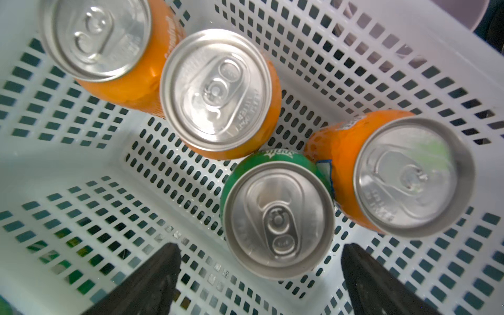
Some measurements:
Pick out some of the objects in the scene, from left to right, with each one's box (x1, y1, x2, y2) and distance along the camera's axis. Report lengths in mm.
1. orange soda can: [39, 0, 185, 118]; 89 mm
2. orange soda can: [160, 29, 281, 160]; 88 mm
3. orange soda can: [305, 110, 475, 238]; 88 mm

